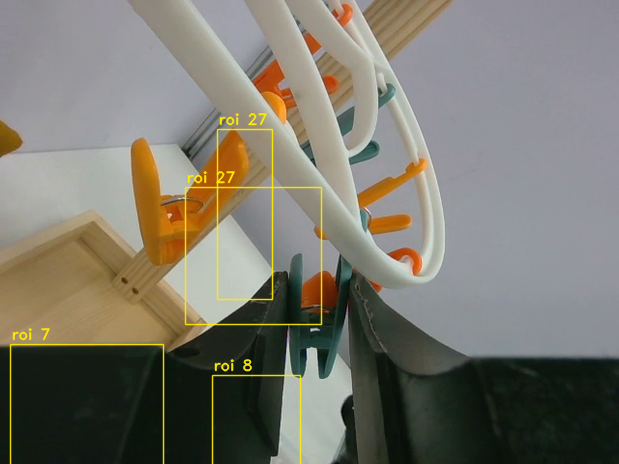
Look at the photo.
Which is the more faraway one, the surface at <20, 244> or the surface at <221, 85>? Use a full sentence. As for the surface at <20, 244> and the surface at <221, 85>, the farther away is the surface at <20, 244>.
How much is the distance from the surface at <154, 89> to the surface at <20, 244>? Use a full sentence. The Euclidean distance from the surface at <154, 89> to the surface at <20, 244> measures 343 mm.
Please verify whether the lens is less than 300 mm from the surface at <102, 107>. No
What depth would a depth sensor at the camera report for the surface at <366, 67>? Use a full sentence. The surface at <366, 67> lies at roughly 165 mm from the camera.
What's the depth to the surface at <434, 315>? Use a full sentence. Relative to the camera, the surface at <434, 315> sits at a depth of 821 mm.
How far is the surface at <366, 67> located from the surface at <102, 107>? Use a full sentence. The distance of the surface at <366, 67> from the surface at <102, 107> is about 579 mm.
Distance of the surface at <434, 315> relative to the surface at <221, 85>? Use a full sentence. The surface at <434, 315> lies at a distance from the surface at <221, 85> of about 812 mm.
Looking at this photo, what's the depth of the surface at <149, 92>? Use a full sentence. Judging by eye, the surface at <149, 92> is 649 mm from the camera.
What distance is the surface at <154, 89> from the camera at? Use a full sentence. The surface at <154, 89> is at a depth of 650 mm.
